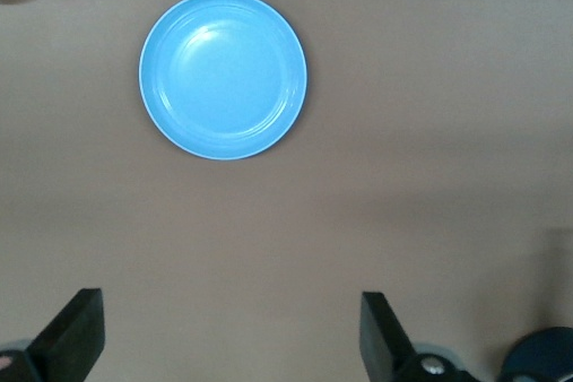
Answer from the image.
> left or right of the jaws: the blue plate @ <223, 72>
Left
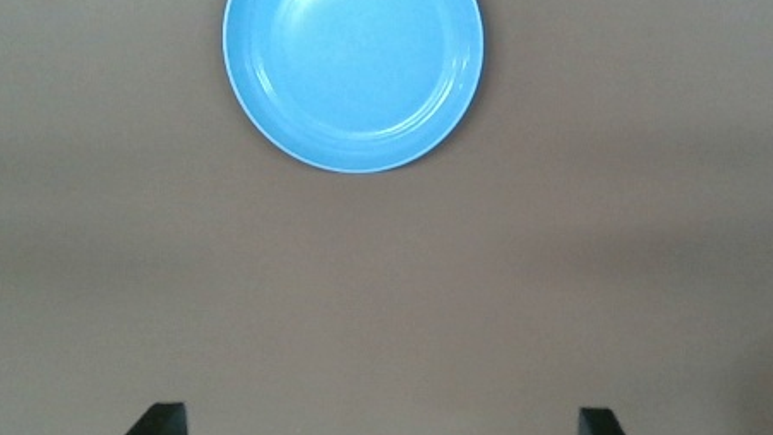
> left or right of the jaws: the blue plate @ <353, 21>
Left
